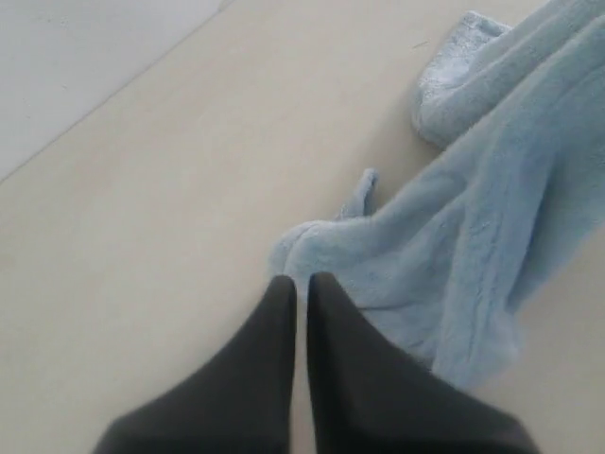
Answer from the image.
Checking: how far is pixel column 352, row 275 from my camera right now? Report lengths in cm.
40.5 centimetres
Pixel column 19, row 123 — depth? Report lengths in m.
0.515 metres
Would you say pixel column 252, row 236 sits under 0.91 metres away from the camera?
yes
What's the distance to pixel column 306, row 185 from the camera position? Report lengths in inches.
19.4 inches
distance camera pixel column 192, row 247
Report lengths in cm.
49.5 centimetres
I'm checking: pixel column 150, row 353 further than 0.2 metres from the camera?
yes
